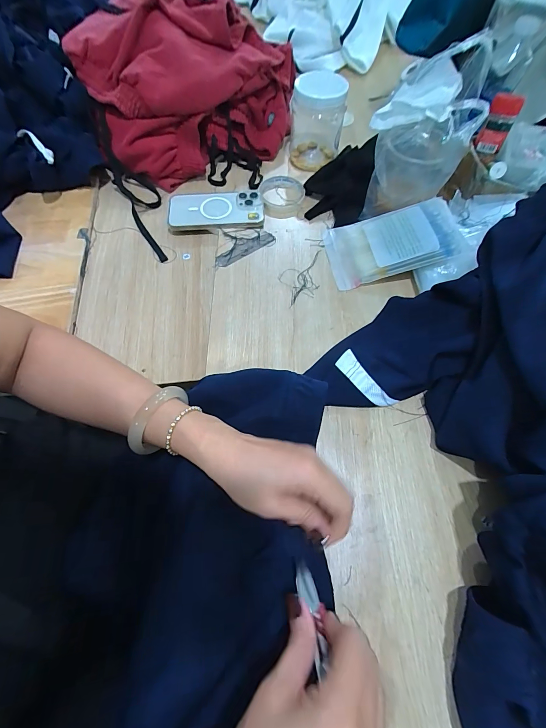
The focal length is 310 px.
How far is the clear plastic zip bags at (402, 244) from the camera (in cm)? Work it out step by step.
Edge pixels: (329, 263), (458, 226)
Actual size parallel to the image plane ~ 19.4 cm
Size in pixels = sqrt((458 - 329)**2 + (263 - 226)**2) = 134 px
Distance = focal length * actual size / size in pixels = 310 * 19.4 / 134 = 44.9 cm
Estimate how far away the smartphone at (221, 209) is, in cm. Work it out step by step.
Edge pixels: (167, 214), (263, 209)
Actual size parallel to the image plane ~ 16.6 cm
Size in pixels = sqrt((263 - 167)**2 + (214 - 209)**2) = 96 px
Distance = focal length * actual size / size in pixels = 310 * 16.6 / 96 = 53.6 cm
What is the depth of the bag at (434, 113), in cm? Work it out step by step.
Edge pixels: (486, 30), (365, 219)
Actual size parallel to the image plane ~ 31.2 cm
Size in pixels = sqrt((486 - 365)**2 + (219 - 30)**2) = 224 px
Distance = focal length * actual size / size in pixels = 310 * 31.2 / 224 = 43.2 cm
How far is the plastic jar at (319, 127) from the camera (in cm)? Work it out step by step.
Edge pixels: (323, 70), (309, 172)
Actual size parallel to the image plane ~ 19.2 cm
Size in pixels = sqrt((323 - 309)**2 + (172 - 70)**2) = 103 px
Distance = focal length * actual size / size in pixels = 310 * 19.2 / 103 = 57.8 cm
